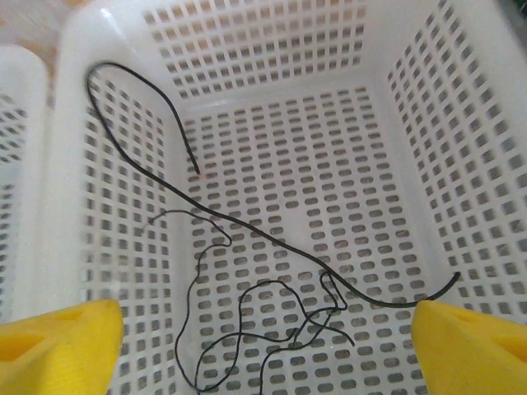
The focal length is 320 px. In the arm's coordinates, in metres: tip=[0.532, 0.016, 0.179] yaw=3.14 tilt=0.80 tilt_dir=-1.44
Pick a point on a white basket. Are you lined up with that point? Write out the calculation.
White basket: pixel (272, 49)
Where the gripper would land, going straight down: (295, 311)
Gap right in the picture ≈ -0.010 m
Gap up in the picture ≈ 0.202 m
Picture right, in the arm's axes = (cos(yaw), sin(yaw)) = (cos(3.14), sin(3.14)) = (-1.000, 0.002)
Picture up, in the arm's axes = (-sin(yaw), cos(yaw)) = (-0.002, -1.000)
Move = gap right × picture right + gap up × picture up = -0.010 × (-1.000, 0.002) + 0.202 × (-0.002, -1.000) = (0.010, -0.202) m
New position = tip + move = (0.532, 0.016) + (0.010, -0.202) = (0.542, -0.186) m
Length of the move = √(0.010² + (-0.202)²) = 0.202 m
Lined up (within 0.02 m)? 0.202 ≥ 0.02, so no
